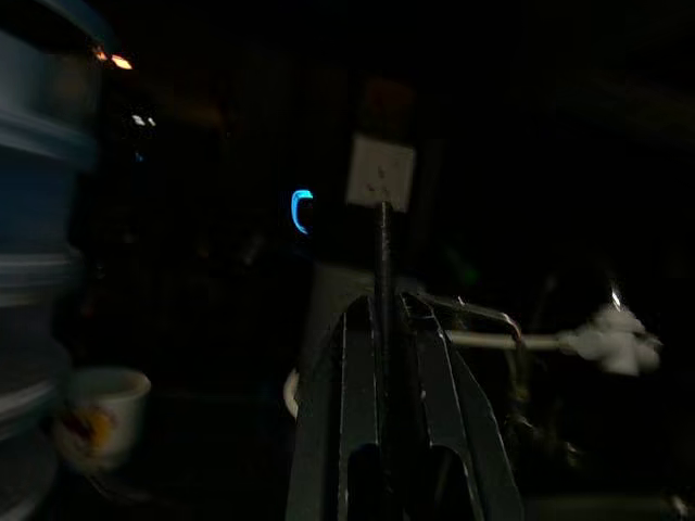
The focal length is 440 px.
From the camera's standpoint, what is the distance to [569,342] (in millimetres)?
422

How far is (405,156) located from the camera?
1.843ft

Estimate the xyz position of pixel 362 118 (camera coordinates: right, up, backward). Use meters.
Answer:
(0.013, 0.169, -0.547)

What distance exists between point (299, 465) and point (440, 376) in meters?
0.028

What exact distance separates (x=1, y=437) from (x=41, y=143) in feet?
0.684

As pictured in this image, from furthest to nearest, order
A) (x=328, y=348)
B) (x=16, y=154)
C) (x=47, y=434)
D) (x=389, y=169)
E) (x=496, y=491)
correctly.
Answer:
(x=389, y=169) → (x=47, y=434) → (x=16, y=154) → (x=328, y=348) → (x=496, y=491)

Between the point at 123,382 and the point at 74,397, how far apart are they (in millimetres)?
55

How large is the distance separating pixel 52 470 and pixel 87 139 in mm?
298

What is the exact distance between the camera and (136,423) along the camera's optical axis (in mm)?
441

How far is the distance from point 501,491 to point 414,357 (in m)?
0.025

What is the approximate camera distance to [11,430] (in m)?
0.313

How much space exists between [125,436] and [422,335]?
0.448 metres

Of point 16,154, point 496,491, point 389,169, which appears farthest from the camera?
point 389,169

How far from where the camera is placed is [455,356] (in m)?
0.082

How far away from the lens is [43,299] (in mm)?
330

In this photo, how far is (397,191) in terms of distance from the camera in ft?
1.842

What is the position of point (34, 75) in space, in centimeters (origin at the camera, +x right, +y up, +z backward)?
(-23.2, 13.1, -32.3)

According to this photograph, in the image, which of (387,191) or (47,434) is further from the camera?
(387,191)

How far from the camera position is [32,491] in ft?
1.204

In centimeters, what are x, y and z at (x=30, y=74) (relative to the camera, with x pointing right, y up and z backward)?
(-23.2, 13.1, -32.0)

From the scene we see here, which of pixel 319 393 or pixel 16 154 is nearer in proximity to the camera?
pixel 319 393

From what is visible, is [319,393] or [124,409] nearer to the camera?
[319,393]

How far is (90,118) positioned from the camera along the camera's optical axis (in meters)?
0.386
